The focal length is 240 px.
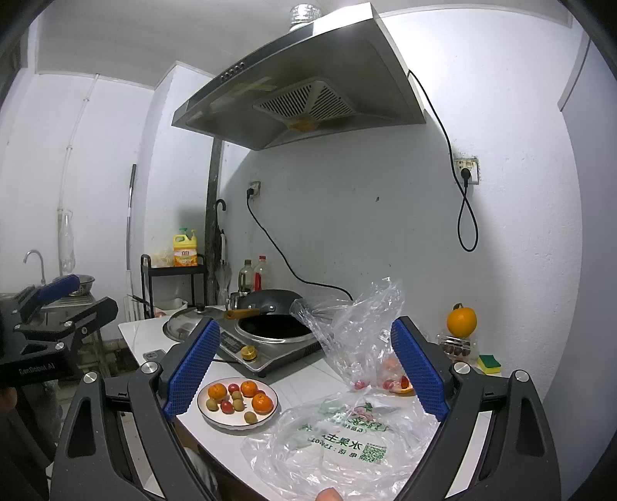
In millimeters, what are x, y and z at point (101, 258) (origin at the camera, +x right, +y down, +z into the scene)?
(-1392, 45, 1182)

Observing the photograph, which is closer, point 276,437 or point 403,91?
point 276,437

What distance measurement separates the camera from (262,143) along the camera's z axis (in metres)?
1.141

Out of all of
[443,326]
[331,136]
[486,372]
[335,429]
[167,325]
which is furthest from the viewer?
[331,136]

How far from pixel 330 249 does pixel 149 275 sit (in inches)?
35.34

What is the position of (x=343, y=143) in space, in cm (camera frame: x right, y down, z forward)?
(16.1, -45.6, 91.1)

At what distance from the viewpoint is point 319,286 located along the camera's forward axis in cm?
98.5

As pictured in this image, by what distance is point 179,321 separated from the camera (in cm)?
80.0

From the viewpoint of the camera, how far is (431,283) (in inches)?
28.22

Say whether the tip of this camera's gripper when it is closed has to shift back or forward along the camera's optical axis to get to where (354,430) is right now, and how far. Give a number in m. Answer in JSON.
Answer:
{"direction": "forward", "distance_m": 0.247}

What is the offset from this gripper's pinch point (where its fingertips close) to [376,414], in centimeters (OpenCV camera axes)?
(14.6, 29.6, 25.7)

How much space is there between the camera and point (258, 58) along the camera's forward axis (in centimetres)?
46.2

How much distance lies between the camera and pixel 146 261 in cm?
103.7

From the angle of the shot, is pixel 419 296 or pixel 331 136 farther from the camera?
pixel 331 136

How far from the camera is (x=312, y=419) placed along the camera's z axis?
0.406 metres

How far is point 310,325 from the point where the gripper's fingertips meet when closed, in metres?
0.603

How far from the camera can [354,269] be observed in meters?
0.894

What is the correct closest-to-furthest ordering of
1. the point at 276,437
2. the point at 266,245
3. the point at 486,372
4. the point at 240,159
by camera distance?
the point at 276,437 < the point at 486,372 < the point at 266,245 < the point at 240,159

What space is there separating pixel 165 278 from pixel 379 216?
1266 mm

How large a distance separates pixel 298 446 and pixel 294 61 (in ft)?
2.864

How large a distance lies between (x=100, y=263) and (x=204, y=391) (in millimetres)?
1405

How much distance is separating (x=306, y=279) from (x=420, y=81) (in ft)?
3.228

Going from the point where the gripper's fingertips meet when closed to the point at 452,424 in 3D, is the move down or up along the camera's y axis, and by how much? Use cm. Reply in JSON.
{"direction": "down", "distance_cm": 1.8}

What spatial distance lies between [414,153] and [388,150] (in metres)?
0.102

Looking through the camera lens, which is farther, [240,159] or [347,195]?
[240,159]

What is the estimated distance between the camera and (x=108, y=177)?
3.948ft

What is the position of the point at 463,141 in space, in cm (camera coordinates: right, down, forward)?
(54.9, -38.5, 62.2)
